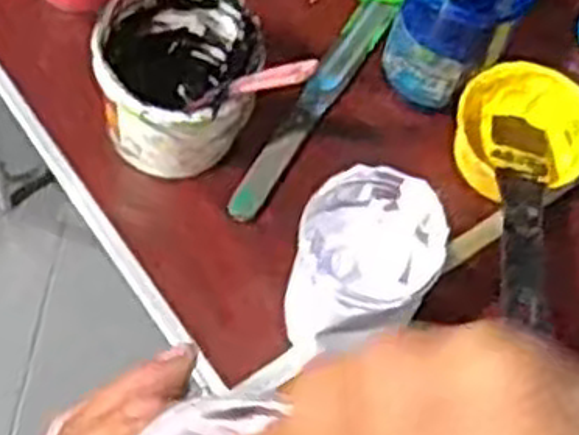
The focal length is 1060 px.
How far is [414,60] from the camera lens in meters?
0.874

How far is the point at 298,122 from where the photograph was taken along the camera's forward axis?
92.3cm

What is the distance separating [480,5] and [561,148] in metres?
0.138

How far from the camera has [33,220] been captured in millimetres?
1510

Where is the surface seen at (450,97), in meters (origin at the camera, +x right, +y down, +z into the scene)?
(0.134, -0.100, 0.888)

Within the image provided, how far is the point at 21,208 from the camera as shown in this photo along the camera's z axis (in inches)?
59.02

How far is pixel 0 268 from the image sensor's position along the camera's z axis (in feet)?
4.913

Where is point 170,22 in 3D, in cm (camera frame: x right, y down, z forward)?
(-9.7, -15.9, 85.6)

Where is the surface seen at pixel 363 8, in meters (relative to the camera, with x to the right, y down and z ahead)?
(0.067, -0.191, 0.963)

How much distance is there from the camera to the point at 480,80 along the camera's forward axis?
0.875 m

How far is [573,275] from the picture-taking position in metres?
0.893

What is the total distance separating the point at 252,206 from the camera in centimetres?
87.2

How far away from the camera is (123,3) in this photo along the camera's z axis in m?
0.807
